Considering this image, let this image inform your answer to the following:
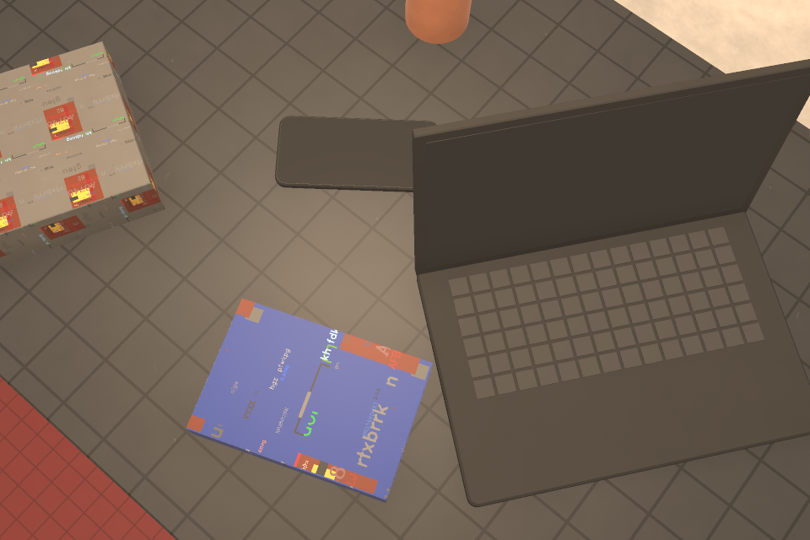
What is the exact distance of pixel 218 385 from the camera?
739mm

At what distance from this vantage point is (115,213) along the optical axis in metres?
0.795

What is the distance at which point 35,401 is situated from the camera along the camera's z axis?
75.9cm

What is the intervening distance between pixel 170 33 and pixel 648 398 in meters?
0.585

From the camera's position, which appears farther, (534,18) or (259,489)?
(534,18)

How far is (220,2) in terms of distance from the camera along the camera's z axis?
0.905m

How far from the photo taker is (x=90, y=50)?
0.815m

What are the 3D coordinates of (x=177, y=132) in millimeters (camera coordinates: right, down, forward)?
(-221, -134, 852)

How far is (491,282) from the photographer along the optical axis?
0.793 metres

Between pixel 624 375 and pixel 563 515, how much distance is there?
13.2 cm

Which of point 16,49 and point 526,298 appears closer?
point 526,298

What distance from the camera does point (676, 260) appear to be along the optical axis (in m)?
0.803

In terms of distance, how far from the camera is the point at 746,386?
30.12 inches

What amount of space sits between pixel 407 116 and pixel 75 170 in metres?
0.313

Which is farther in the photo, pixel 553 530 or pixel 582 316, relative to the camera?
pixel 582 316

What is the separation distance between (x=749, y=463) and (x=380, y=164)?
0.425 m

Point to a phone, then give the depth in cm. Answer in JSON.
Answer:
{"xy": [346, 153], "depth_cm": 83.9}

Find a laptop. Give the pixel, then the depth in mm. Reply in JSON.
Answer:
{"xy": [607, 282], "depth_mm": 794}

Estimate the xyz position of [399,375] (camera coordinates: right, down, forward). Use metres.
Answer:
(-0.005, 0.090, 0.745)
